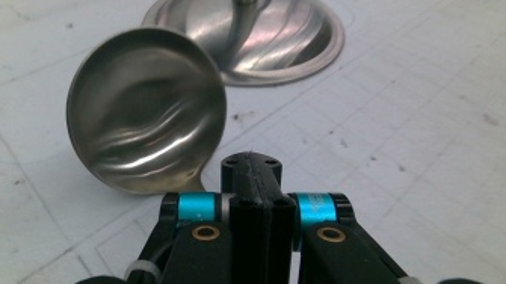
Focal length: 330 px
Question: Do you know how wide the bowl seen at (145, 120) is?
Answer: 6.5 cm

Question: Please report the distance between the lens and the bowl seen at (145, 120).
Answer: 13.8 cm

